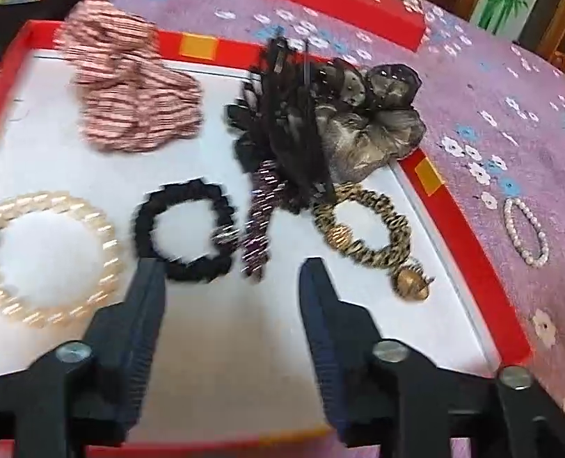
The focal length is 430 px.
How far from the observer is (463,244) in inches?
9.53

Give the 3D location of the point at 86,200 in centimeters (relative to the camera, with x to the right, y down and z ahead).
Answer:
(-9.0, -1.1, 18.4)

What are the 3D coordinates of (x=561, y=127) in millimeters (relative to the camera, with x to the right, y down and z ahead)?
(412, -127, 515)

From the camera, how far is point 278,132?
0.220 metres

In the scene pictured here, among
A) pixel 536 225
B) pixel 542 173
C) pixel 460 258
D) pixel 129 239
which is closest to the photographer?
pixel 129 239

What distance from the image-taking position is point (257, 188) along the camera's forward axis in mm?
219

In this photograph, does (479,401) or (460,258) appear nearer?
(479,401)

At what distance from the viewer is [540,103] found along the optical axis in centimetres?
55.6

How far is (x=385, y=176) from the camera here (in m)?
0.288

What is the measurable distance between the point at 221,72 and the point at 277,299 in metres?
0.189

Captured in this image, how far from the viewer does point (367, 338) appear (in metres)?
0.092

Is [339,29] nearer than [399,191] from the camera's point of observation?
No

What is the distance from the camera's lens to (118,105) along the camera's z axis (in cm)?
19.7

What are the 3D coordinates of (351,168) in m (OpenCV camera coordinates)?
(0.042, -0.036, 0.257)

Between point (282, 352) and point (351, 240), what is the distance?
0.074 meters

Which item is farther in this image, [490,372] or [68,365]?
[490,372]

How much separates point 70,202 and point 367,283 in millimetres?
151

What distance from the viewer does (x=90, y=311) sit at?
0.155m

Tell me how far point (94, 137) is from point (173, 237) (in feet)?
0.213

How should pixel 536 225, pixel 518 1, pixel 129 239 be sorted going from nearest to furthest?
pixel 129 239 → pixel 536 225 → pixel 518 1

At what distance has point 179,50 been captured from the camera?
28.6cm

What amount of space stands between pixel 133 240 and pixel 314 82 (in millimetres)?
148

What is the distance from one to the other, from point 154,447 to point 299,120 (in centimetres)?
18.2
